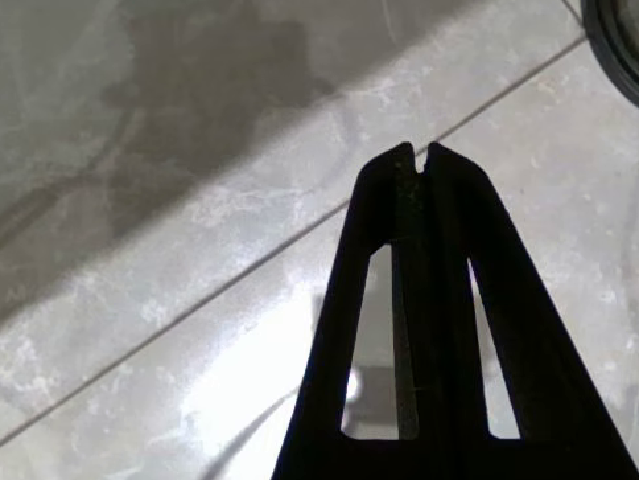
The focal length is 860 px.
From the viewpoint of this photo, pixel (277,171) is 68.5 centimetres away.
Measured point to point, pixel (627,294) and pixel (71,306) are 43.1 centimetres apart.
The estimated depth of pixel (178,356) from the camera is 66.2 centimetres.
